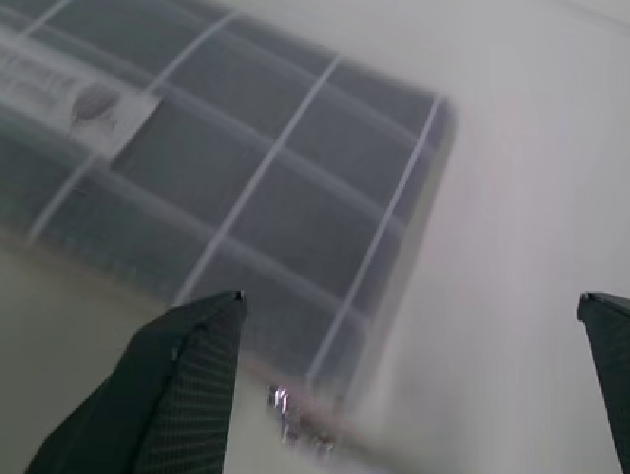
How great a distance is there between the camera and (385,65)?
23.2 cm

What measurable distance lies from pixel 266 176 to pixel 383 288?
0.052 m

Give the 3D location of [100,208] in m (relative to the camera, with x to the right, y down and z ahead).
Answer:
(-0.061, -0.008, 0.170)

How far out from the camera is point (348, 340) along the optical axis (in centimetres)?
17.4

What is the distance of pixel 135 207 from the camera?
17.2cm

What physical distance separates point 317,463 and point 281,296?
4.8 cm

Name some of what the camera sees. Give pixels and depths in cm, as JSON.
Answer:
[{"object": "pouch", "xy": [180, 154], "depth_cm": 18.5}]

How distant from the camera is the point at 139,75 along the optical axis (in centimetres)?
19.7

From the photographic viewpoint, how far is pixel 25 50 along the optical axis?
0.637ft

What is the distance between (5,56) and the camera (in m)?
0.192

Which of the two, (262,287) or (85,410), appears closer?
(85,410)

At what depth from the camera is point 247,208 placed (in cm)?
18.2

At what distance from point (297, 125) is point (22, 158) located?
0.086 m

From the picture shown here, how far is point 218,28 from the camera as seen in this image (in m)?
0.223

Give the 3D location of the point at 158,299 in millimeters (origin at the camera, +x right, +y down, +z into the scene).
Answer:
(-43, 17, 164)

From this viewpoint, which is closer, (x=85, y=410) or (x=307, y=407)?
(x=85, y=410)

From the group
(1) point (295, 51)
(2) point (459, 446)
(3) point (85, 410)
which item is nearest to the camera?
(3) point (85, 410)

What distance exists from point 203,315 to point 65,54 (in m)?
0.147
